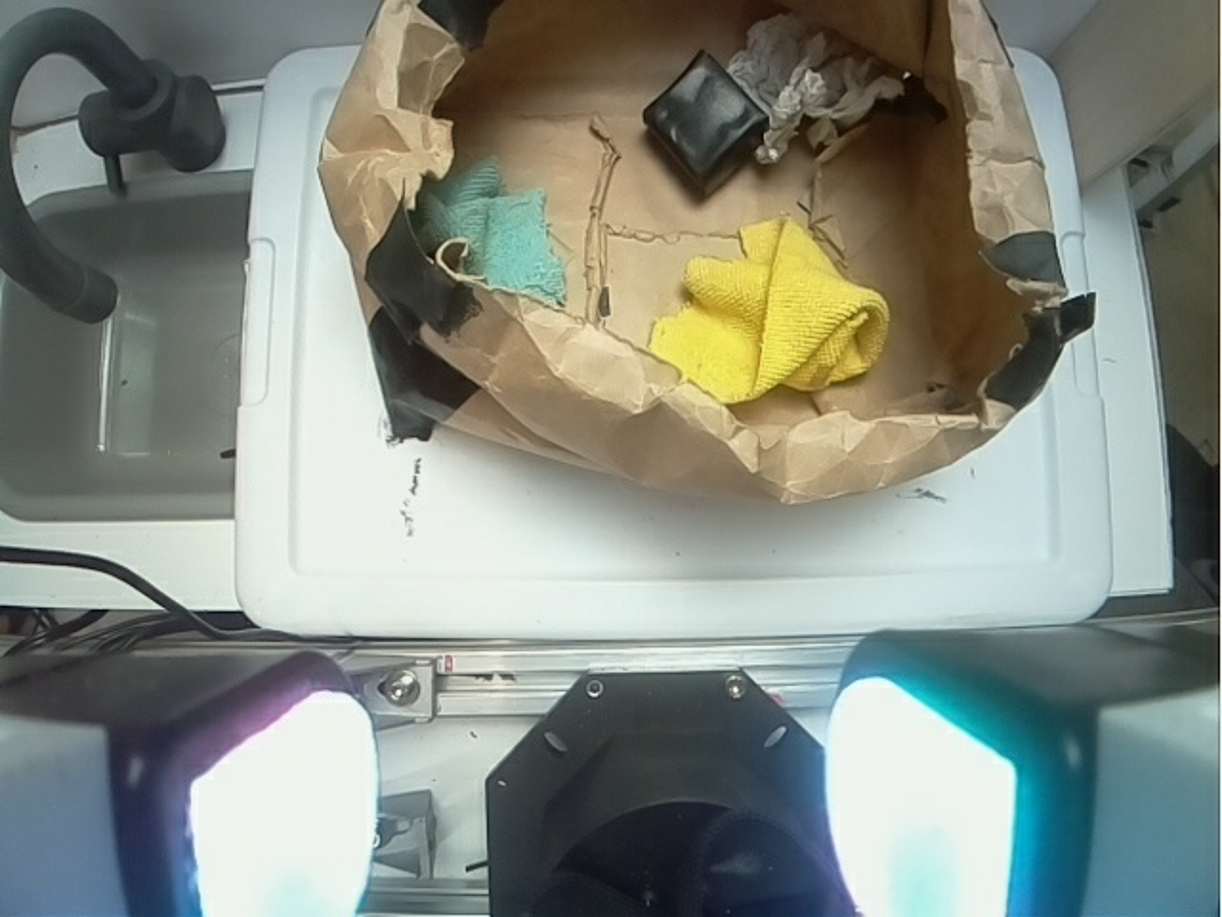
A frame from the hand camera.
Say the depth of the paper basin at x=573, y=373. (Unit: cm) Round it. 18
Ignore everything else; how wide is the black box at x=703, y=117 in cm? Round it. 5
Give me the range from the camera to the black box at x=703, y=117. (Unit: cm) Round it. 28
